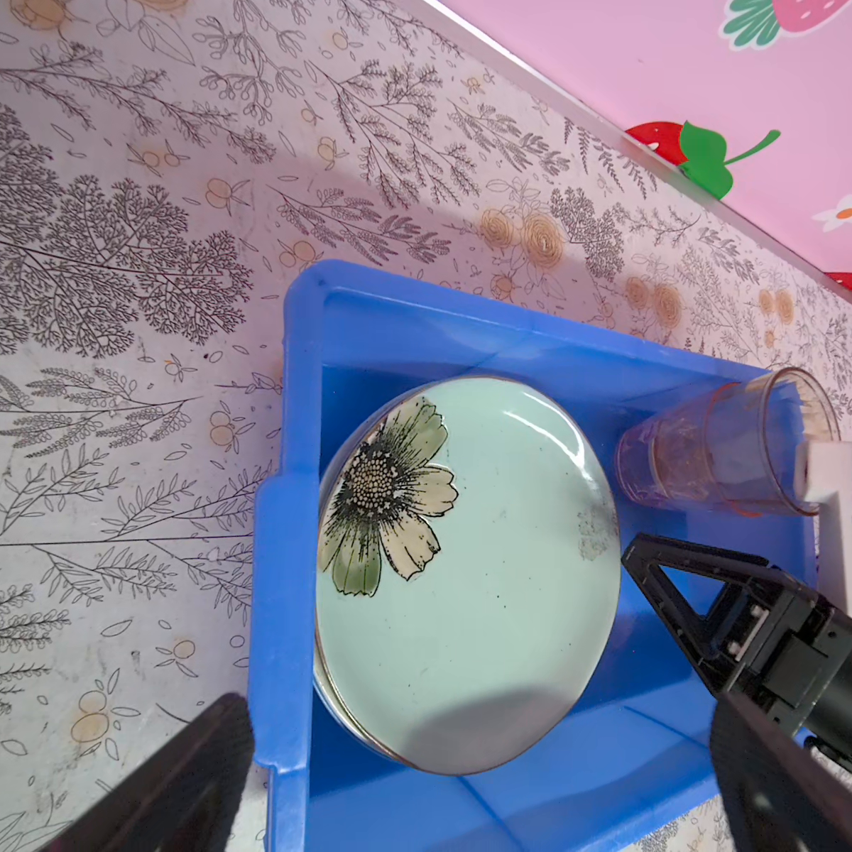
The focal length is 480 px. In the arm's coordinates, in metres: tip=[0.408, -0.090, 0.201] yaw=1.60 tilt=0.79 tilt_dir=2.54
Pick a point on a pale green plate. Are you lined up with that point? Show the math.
Pale green plate: at (472, 590)
Where the gripper would land if lowered straight down: (316, 611)
Offset right in the picture ≈ 0.092 m
Offset up in the picture ≈ 0.000 m
Picture right, in the arm's axes = (cos(yaw), sin(yaw)) = (cos(1.60), sin(1.60)) = (-0.029, 1.000)
Picture up, in the arm's axes = (-sin(yaw), cos(yaw)) = (-1.000, -0.029)
Move = offset right * picture right + offset up * picture up = 0.092 * (-0.029, 1.000) + 0.000 * (-1.000, -0.029) = (-0.003, 0.092) m
Target = tip + move = (0.408, -0.090) + (-0.003, 0.092) = (0.405, 0.002) m
Distance to move = sqrt((-0.003)^2 + 0.092^2) = 0.092 m
Lined up (within 0.02 m)? 0.092 >= 0.02, so no
